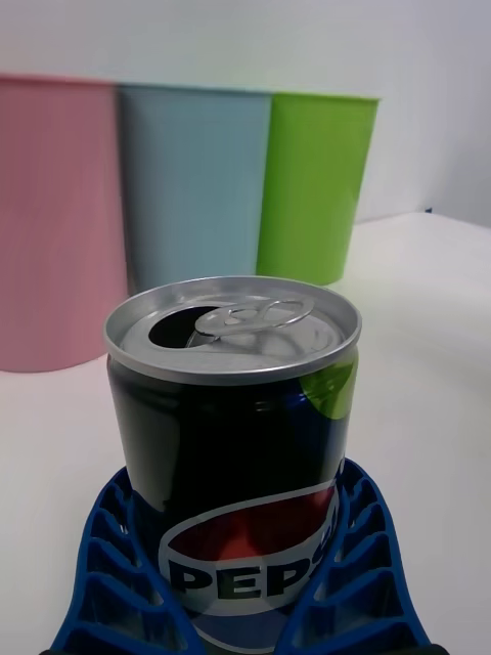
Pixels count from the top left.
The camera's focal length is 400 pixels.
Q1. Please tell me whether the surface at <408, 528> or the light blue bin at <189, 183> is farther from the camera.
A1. light blue bin at <189, 183>

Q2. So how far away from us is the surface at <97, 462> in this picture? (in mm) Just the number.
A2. 270

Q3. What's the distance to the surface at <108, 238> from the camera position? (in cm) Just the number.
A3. 34.1

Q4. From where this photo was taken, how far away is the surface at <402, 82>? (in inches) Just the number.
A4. 27.1

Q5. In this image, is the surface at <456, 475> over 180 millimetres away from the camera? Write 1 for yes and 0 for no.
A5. 1

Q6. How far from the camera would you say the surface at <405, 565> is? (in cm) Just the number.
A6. 21.8

